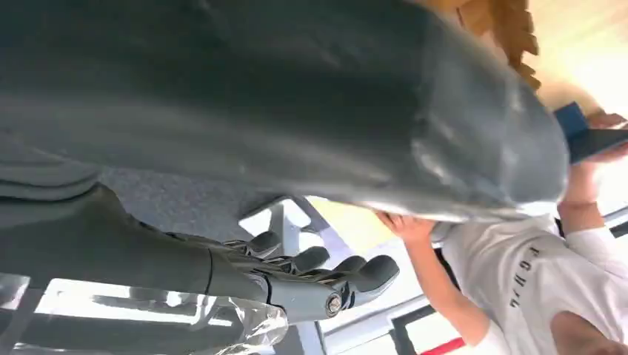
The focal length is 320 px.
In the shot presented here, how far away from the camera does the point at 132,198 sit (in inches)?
58.51

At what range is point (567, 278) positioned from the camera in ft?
2.517

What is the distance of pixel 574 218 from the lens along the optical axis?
2.608 feet

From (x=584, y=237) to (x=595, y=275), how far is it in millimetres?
91

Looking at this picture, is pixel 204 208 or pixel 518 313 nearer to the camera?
pixel 518 313

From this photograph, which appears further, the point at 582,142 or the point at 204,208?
the point at 204,208

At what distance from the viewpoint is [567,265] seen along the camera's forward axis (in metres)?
0.780

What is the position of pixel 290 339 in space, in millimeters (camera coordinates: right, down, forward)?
(-97, 643, 1279)

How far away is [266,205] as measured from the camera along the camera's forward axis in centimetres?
170.6

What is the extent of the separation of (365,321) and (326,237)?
1.815 metres

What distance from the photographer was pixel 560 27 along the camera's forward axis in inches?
18.52

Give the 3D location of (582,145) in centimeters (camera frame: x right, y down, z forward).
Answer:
(47.4, -6.2, 56.1)

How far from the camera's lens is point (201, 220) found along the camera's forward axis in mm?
1700

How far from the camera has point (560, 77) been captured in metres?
0.545

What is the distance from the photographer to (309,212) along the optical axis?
1.816 metres

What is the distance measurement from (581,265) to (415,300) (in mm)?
2754

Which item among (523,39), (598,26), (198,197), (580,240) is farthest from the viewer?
(198,197)

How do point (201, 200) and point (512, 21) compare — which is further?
point (201, 200)

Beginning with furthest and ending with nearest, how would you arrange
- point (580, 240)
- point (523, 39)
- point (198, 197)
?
1. point (198, 197)
2. point (580, 240)
3. point (523, 39)

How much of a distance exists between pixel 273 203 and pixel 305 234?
0.368 meters

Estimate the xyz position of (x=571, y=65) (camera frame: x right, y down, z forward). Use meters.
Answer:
(0.428, -0.192, 0.529)

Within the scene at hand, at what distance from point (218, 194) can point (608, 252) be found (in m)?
1.448

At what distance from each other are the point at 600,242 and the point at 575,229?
0.054 meters
